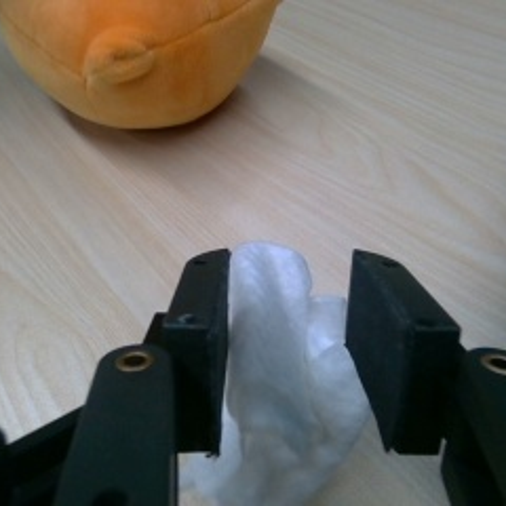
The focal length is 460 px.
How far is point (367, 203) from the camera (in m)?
0.21
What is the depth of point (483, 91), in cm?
26.2
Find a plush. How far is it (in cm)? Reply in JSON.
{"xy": [140, 62], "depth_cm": 20.5}
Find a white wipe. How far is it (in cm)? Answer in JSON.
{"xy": [296, 414], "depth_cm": 9.2}
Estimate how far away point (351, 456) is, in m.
0.14
